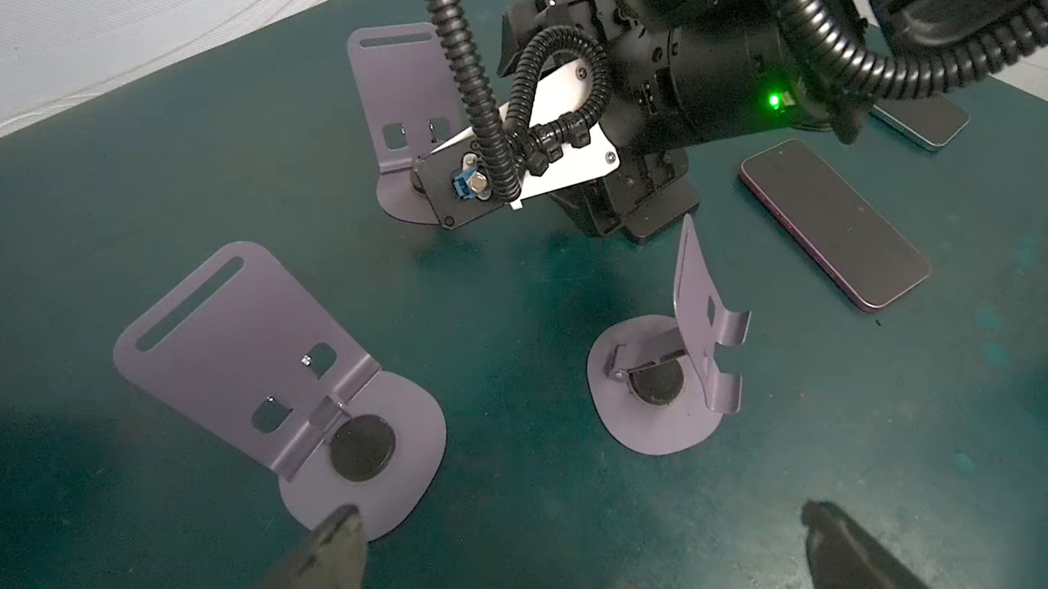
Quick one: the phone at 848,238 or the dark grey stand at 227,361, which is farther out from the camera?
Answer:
It would be the phone.
